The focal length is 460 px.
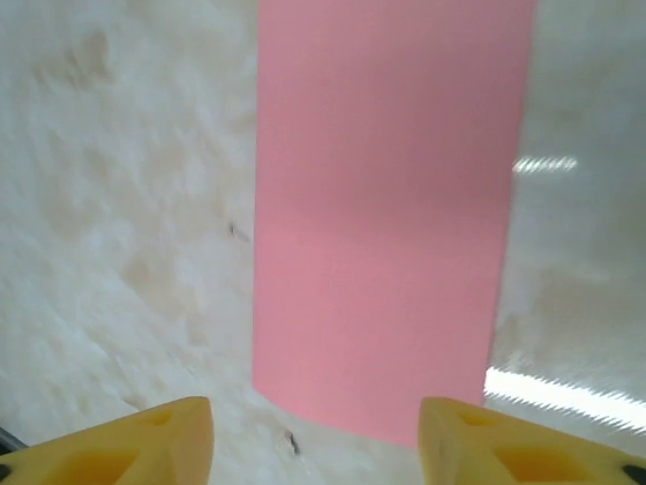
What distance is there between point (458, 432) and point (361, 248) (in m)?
0.097

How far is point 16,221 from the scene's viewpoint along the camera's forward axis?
29.8cm

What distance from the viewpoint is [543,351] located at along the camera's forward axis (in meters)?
0.139

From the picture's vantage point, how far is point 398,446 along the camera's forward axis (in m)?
0.170

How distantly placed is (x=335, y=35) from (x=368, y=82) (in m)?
0.021

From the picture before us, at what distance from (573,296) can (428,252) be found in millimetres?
45

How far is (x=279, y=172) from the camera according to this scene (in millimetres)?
179

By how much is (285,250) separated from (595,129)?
0.370ft

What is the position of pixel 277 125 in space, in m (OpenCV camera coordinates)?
(-0.018, -0.045, 0.176)

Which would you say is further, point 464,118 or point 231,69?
point 231,69

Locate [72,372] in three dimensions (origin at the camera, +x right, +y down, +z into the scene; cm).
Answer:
(-16.5, 8.5, 29.1)

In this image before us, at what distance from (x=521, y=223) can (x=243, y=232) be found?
11.0 cm

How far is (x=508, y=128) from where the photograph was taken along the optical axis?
0.441 ft

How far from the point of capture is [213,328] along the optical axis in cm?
21.3

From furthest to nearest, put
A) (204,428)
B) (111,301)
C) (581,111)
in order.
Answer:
(111,301)
(581,111)
(204,428)

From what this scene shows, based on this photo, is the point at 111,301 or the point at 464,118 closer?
the point at 464,118

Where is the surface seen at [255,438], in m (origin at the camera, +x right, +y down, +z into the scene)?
(-0.032, 0.092, 0.210)

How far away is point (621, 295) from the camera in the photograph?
0.126m

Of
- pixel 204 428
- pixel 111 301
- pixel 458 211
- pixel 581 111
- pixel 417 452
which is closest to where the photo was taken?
pixel 204 428

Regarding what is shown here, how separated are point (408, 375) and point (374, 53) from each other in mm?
112

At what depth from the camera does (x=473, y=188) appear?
5.60 inches

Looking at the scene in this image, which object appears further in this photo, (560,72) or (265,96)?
(265,96)

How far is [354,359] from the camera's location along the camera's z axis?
0.175 m
